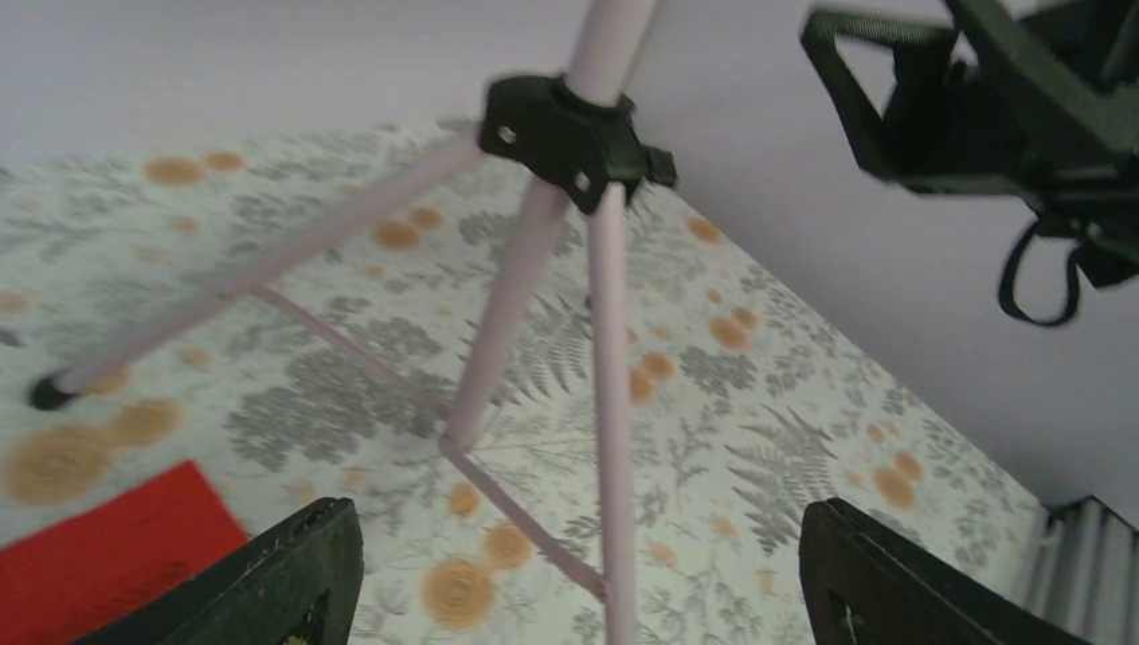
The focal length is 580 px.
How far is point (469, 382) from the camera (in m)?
0.295
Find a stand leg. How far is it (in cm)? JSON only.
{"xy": [457, 153], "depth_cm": 21.0}
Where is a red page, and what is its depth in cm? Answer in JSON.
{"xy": [93, 567], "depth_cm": 27.3}
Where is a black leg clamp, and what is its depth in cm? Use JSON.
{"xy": [547, 131], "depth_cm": 19.5}
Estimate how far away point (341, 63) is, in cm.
53.8
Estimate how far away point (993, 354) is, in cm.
59.1
